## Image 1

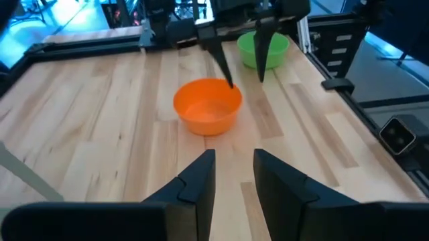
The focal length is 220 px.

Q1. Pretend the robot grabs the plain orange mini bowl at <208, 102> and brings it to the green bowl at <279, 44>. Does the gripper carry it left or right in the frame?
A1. right

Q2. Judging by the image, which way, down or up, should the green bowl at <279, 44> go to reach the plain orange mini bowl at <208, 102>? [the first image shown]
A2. down

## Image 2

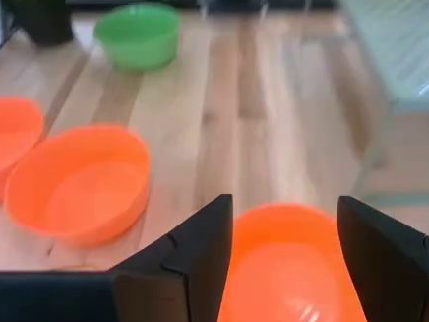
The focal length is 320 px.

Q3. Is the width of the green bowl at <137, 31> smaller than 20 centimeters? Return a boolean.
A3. true

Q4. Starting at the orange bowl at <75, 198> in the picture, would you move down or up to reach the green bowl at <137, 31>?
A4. up

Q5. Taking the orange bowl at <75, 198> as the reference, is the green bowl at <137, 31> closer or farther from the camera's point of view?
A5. farther

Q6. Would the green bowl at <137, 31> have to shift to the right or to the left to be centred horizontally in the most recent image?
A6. right

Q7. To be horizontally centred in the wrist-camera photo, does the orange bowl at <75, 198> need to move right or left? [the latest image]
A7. right

